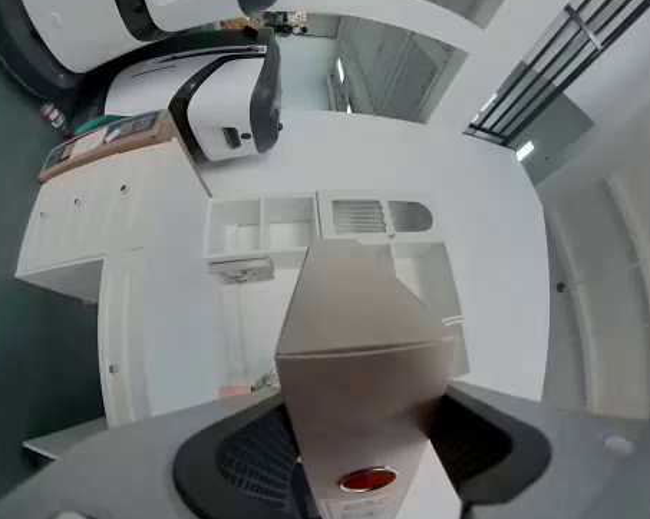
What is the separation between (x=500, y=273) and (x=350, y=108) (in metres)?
3.33

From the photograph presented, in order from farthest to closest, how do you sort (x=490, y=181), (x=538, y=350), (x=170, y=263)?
(x=490, y=181) → (x=538, y=350) → (x=170, y=263)

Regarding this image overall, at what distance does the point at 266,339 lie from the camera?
1044mm

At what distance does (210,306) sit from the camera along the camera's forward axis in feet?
3.03

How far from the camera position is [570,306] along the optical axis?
2388 mm

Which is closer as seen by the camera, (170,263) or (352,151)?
(170,263)

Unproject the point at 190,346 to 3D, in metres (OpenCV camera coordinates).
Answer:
(-0.476, 0.285, 0.682)

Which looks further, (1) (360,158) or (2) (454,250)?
(1) (360,158)

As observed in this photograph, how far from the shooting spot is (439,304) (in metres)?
1.08

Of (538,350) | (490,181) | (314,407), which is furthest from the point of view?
(490,181)

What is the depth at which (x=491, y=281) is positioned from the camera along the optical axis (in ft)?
4.17

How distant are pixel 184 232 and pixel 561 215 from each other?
4.91 metres

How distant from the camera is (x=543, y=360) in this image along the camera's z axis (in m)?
1.08

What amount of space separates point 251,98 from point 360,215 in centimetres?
75.8

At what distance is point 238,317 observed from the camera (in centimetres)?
105.7

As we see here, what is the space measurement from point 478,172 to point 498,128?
108.1 cm

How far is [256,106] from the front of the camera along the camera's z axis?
0.93m

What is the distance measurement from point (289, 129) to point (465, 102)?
165.8 centimetres

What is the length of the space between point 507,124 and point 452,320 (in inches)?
107.91

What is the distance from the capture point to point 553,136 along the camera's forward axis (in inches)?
87.38

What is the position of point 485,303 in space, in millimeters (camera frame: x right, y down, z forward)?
(1094, 292, 1203)

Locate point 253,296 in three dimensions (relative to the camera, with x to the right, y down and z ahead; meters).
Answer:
(-0.373, 0.184, 1.115)

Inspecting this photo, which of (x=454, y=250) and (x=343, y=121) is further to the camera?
(x=343, y=121)
